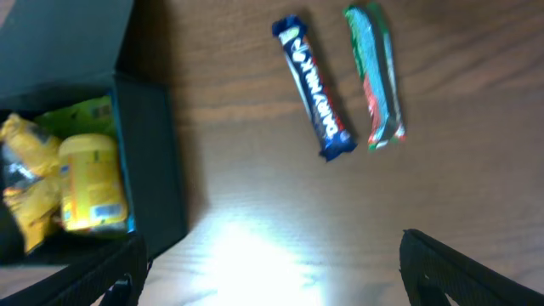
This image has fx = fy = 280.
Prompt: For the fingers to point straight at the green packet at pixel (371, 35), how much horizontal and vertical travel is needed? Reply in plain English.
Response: Move 8.8 cm to the right and 6.4 cm up.

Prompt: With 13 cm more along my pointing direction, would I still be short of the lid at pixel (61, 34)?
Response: yep

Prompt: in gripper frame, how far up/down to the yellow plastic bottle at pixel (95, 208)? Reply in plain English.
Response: The TCP, moving up or down in the tool frame to center on the yellow plastic bottle at pixel (95, 208), needs to go 8.6 cm down.

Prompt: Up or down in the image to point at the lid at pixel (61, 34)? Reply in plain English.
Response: Up from the camera's view.

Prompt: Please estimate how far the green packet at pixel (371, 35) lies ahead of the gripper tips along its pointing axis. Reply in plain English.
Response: 19.0 cm ahead.

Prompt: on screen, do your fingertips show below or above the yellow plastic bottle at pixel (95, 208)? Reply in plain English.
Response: The fingertips appear below the yellow plastic bottle at pixel (95, 208) in the photo.

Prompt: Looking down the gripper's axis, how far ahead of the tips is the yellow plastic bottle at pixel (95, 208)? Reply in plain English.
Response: Around 14.1 cm to go.

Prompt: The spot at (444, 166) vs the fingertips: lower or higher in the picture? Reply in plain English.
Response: In the picture, the spot at (444, 166) appears higher than the fingertips.

